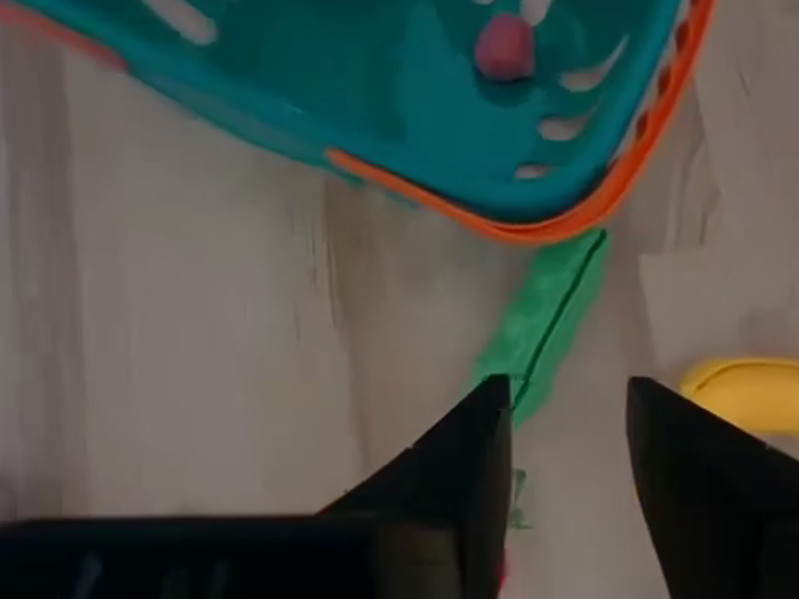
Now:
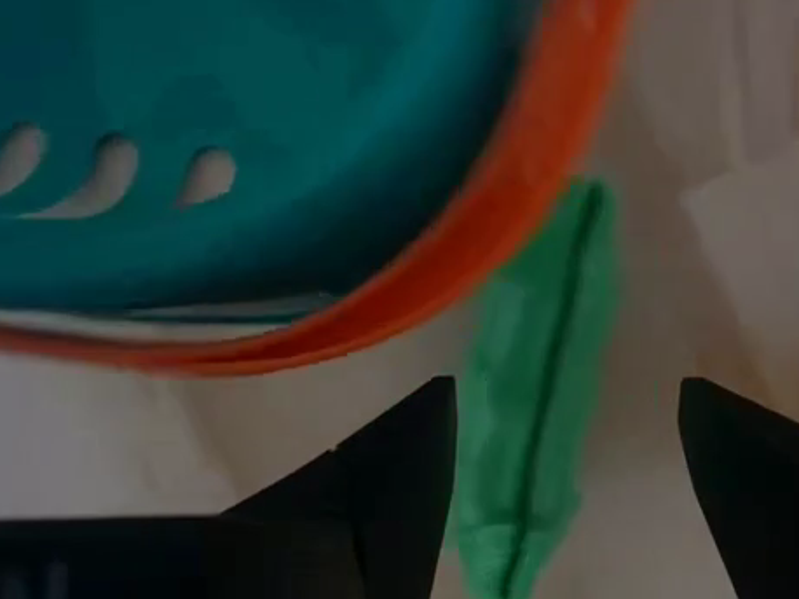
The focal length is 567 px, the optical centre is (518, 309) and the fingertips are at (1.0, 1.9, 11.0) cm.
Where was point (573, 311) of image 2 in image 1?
[578, 285]
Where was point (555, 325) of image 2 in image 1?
[569, 289]
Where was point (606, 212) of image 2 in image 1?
[605, 244]
